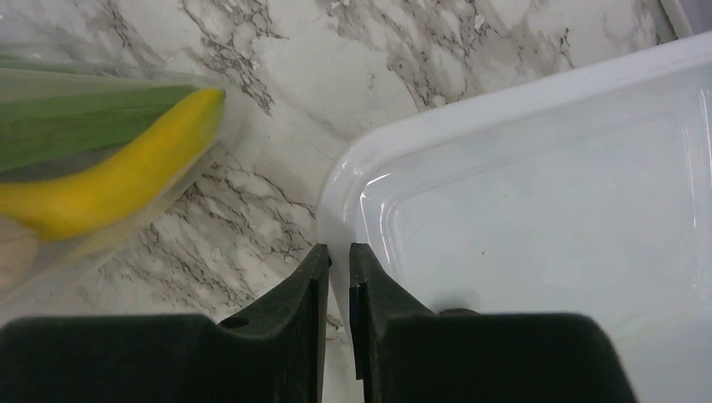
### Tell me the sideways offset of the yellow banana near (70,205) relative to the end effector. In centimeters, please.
15.2 cm to the left, approximately.

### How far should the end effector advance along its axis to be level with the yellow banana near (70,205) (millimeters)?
Approx. 47 mm.

